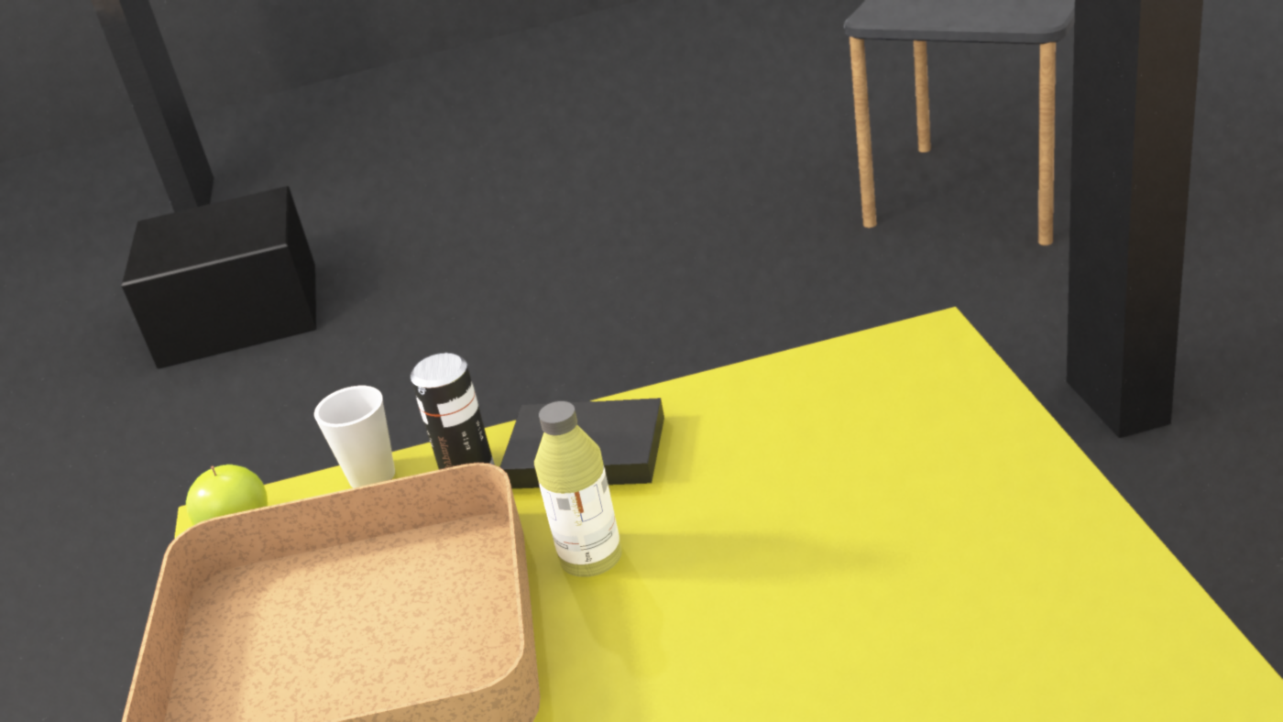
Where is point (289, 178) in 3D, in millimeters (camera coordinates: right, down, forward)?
(-971, -504, 3630)

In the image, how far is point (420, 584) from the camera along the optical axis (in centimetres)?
117.0

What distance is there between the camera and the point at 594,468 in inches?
43.19

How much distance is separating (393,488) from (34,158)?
133.64 inches

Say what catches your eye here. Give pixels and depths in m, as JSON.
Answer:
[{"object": "bottle", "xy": [575, 494], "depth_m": 1.097}, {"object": "cup", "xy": [358, 437], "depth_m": 1.260}]

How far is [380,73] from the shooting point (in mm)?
4232

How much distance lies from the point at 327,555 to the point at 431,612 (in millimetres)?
145

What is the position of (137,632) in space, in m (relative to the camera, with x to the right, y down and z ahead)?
(-0.820, 0.442, 2.141)

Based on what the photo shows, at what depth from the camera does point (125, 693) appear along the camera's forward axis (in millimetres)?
2027

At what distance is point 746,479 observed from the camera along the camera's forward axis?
4.018 ft

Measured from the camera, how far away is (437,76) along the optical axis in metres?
4.126

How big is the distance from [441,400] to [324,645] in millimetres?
239

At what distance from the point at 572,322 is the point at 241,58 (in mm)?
1999

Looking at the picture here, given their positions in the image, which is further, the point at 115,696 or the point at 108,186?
the point at 108,186

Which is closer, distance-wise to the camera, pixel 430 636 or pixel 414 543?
pixel 430 636

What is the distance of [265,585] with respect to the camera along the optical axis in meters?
1.201

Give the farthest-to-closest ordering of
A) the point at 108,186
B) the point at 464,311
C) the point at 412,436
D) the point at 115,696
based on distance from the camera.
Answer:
the point at 108,186 → the point at 464,311 → the point at 412,436 → the point at 115,696

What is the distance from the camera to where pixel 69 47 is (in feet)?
13.095
